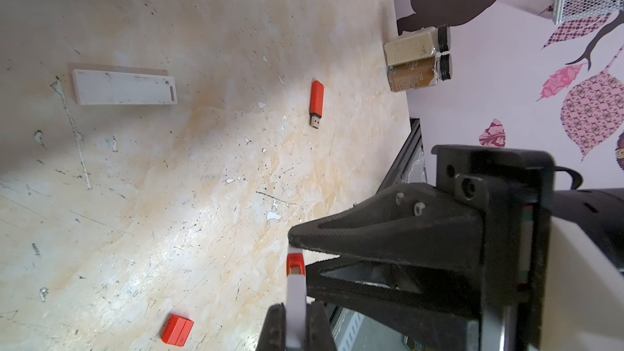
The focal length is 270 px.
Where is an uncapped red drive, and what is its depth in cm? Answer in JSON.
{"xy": [316, 102], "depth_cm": 32.6}
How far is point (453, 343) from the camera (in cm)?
10.9
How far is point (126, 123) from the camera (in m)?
0.168
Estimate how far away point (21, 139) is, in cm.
13.1
